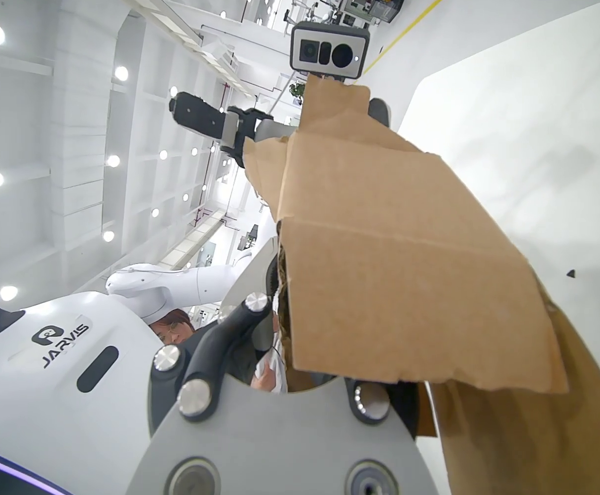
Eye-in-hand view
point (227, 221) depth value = 6.37 m
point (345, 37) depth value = 0.17 m
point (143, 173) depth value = 4.47 m
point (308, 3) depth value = 3.15 m
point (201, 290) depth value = 0.56 m
